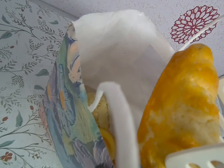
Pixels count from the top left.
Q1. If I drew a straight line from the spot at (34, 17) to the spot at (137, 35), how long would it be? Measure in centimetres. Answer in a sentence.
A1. Between the spot at (34, 17) and the spot at (137, 35), the distance is 36 centimetres.

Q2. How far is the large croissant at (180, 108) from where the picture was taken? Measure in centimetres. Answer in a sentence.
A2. The large croissant at (180, 108) has a depth from the camera of 9 centimetres.

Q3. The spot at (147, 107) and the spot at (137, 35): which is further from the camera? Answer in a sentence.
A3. In this photo, of the spot at (147, 107) and the spot at (137, 35), the more distant one is the spot at (137, 35).

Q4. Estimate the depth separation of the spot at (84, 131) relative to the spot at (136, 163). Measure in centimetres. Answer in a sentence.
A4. The extra depth of the spot at (84, 131) over the spot at (136, 163) is 3 centimetres.

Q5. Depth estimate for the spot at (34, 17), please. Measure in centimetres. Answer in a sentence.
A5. Seen from the camera, the spot at (34, 17) lies at a depth of 42 centimetres.

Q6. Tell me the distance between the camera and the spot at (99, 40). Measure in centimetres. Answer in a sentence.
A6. Measured from the camera, the spot at (99, 40) is 19 centimetres away.

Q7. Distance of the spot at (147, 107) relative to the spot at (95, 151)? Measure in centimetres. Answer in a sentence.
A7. The spot at (95, 151) and the spot at (147, 107) sit about 5 centimetres from each other.

